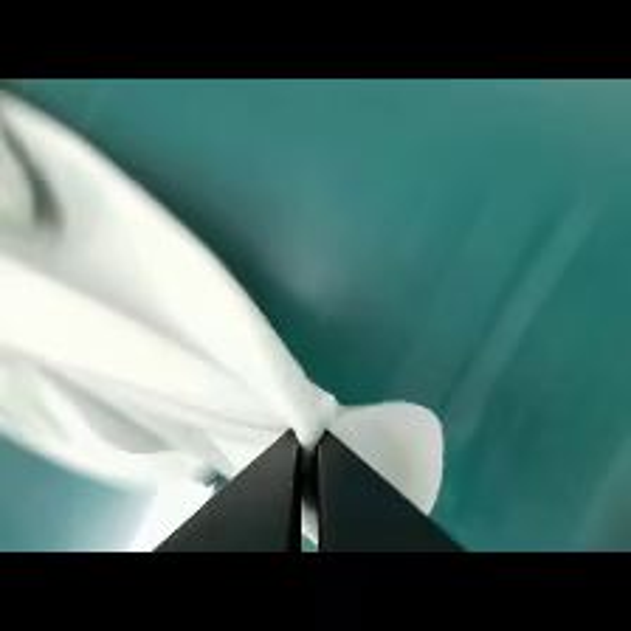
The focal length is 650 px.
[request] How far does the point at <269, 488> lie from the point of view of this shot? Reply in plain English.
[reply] It's roughly 12.8 cm from the lens.
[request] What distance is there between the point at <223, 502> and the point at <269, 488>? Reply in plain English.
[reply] Around 1.1 cm.
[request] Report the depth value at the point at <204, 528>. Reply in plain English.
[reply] That's 11.1 cm.
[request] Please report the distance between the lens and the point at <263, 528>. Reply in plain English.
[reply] Roughly 11.1 cm from the viewpoint.
